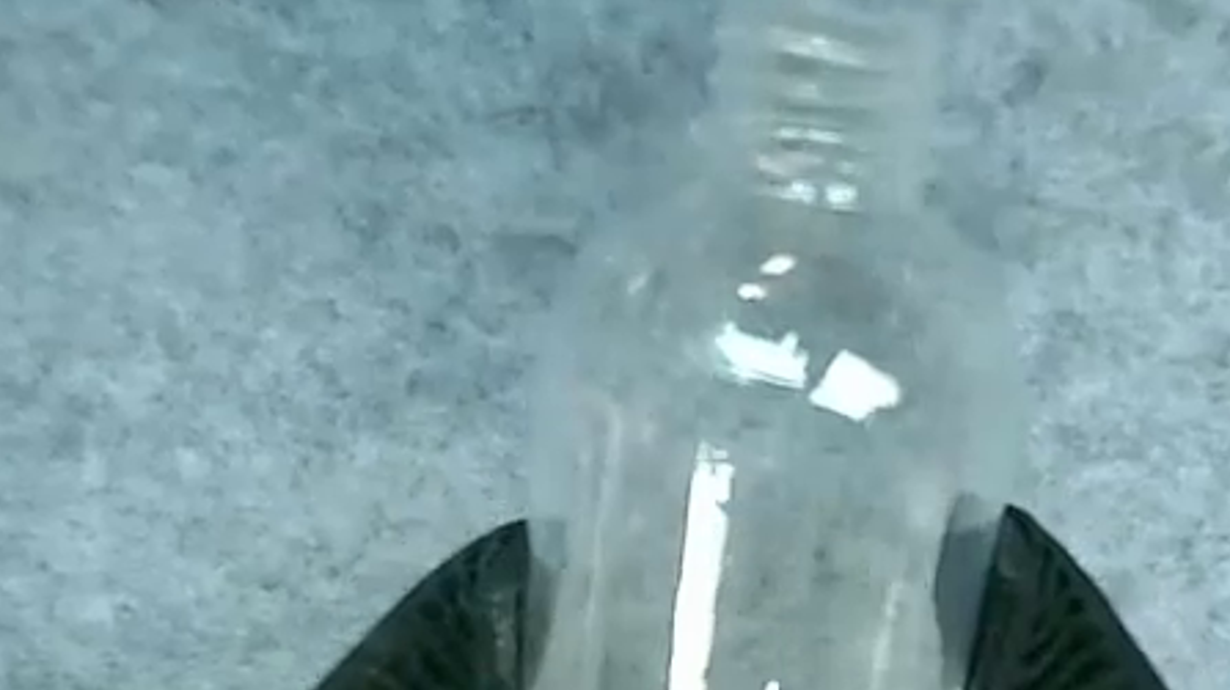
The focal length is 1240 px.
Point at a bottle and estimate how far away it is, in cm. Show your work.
Pixel: (774, 435)
Edge pixels: (534, 481), (995, 517)
Size in the image = sqrt((995 - 534)**2 + (517 - 481)**2) = 462 px
Real size ~ 4.7 cm
Depth = focal length * real size / size in the image = 1240 * 4.7 / 462 = 12.6 cm
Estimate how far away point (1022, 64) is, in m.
0.111
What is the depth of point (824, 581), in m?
0.128
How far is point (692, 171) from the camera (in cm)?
11.4
